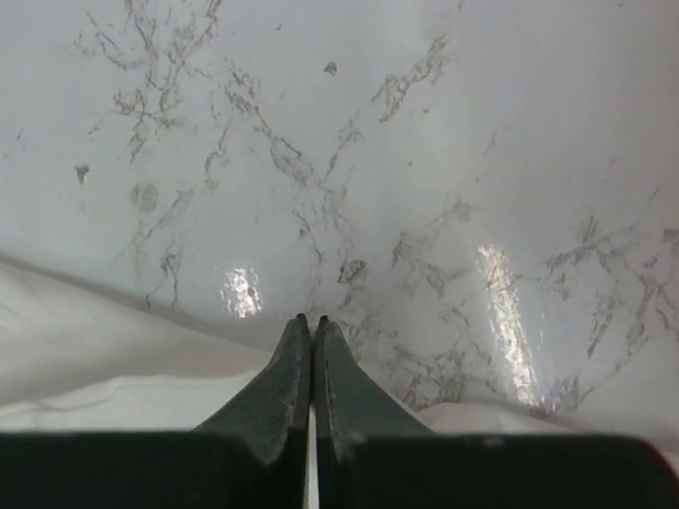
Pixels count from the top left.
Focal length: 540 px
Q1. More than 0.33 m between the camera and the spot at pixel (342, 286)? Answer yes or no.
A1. no

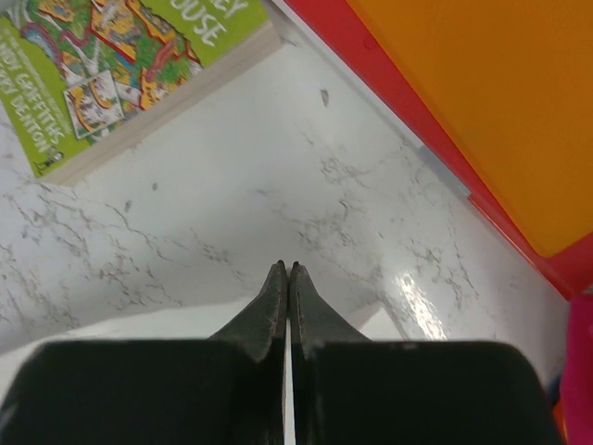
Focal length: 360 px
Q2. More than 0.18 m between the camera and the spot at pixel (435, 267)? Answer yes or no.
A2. yes

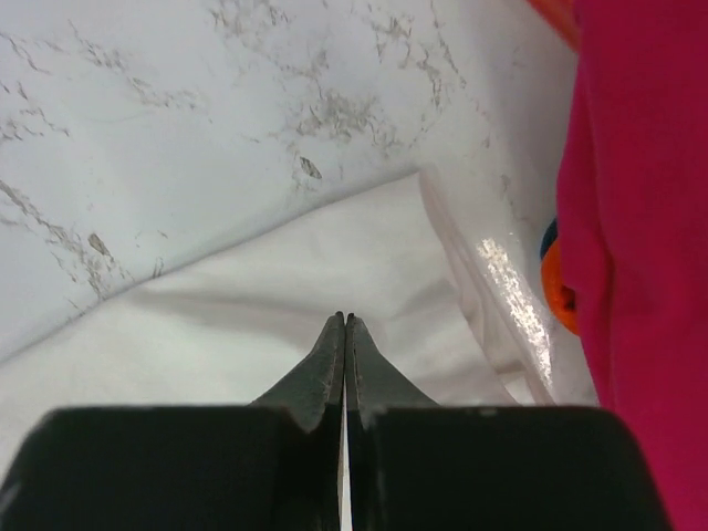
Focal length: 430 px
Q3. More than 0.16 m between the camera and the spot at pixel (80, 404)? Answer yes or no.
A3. yes

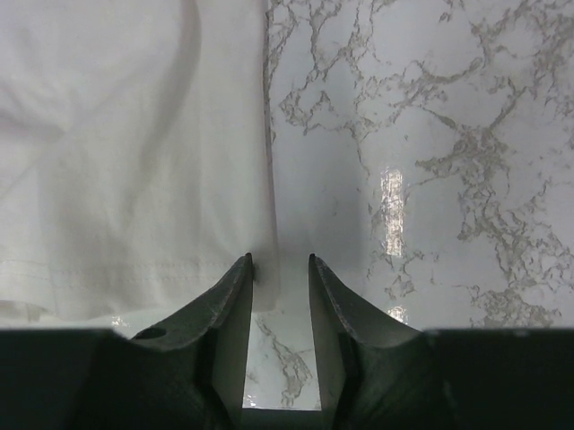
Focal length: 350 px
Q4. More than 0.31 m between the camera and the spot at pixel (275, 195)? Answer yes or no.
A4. no

